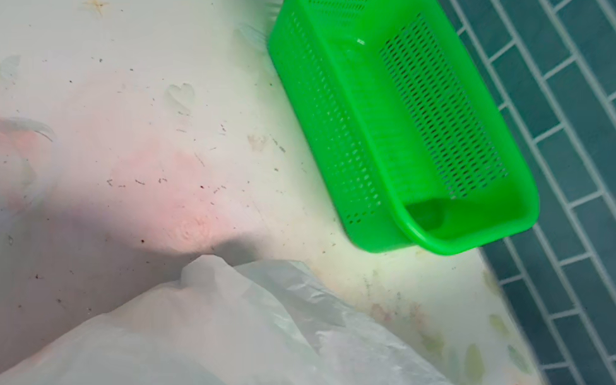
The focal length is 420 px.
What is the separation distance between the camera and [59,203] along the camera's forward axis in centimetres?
33.8

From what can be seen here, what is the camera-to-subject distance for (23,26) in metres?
0.393

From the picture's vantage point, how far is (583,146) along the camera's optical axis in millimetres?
697

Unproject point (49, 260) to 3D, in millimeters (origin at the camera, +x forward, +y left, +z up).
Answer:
(312, 216, -51)

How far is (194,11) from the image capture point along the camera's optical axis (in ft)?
1.822

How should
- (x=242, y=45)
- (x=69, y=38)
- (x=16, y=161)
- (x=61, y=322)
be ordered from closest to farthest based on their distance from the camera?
(x=61, y=322) < (x=16, y=161) < (x=69, y=38) < (x=242, y=45)

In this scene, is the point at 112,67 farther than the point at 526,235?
No

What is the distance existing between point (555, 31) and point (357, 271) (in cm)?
41.2

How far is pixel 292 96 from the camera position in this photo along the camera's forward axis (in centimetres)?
57.7

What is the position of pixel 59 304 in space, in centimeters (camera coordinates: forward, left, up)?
(30.2, 20.2, -8.4)

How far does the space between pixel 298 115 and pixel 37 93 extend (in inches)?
12.31

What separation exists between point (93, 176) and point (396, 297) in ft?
1.235

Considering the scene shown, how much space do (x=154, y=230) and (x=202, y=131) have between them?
0.440 feet

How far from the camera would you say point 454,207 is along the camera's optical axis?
68.1 centimetres

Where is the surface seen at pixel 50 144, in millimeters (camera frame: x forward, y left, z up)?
(358, 239, 46)

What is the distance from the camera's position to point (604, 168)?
2.238 feet

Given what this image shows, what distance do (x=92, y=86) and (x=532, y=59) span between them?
598 mm

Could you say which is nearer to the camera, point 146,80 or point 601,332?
point 146,80

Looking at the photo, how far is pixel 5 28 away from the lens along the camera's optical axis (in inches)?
14.98

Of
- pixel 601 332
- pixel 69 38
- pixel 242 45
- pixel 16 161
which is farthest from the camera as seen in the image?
pixel 601 332

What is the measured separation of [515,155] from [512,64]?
153 mm

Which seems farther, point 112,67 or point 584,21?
point 584,21

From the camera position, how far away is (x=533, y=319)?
0.734 m
